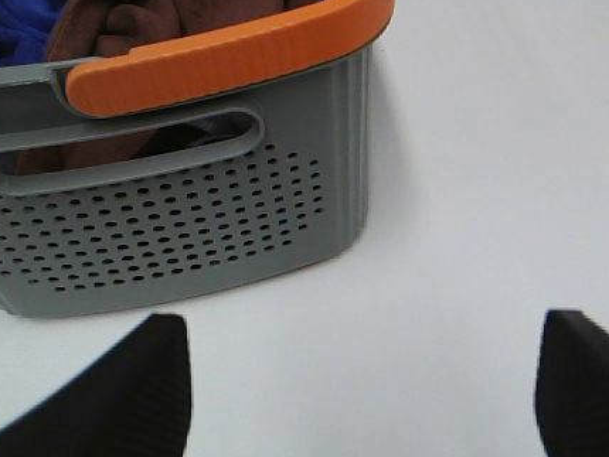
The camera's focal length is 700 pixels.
**Question:** Along the viewing direction, how far away is the surface at (578,423) (cm)? Roughly is fine. Number only.
**Answer:** 10

**Question:** Which sits in front relative to the camera, the surface at (485,416) or the surface at (34,84)?
**Answer:** surface at (34,84)

**Question:** Quick one: depth of the surface at (462,176) (cm)? Roughly is fine. Number only.
**Answer:** 47

**Question:** Along the viewing direction, how far away is the surface at (87,27) (cm)? Roughly is fine. Number only.
**Answer:** 42

**Question:** i need the depth for the surface at (378,392)
I need it in cm. Roughly is fine. Number only.
**Answer:** 38

